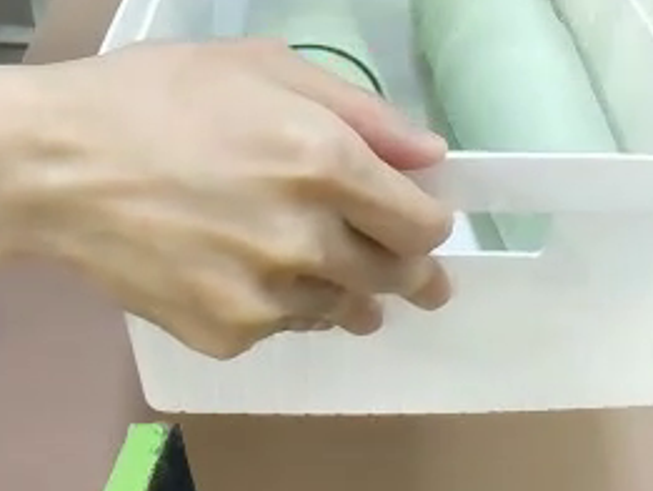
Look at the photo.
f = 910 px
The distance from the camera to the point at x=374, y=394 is 37.8cm.
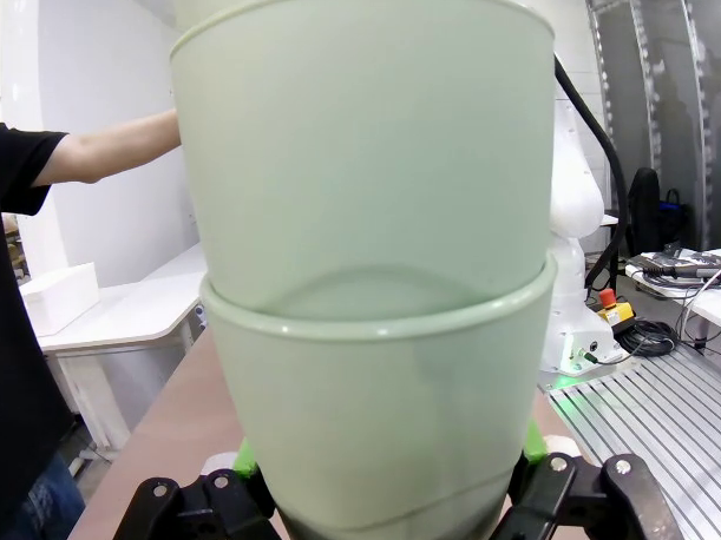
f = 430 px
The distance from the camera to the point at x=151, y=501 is 8.4cm.
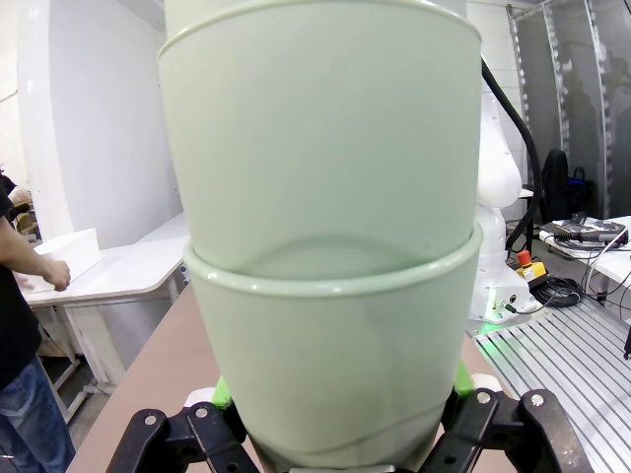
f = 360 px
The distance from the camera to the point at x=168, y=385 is 51.0cm.
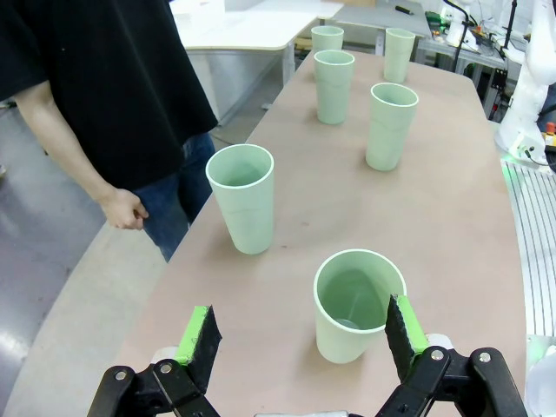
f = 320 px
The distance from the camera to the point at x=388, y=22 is 170.6cm.
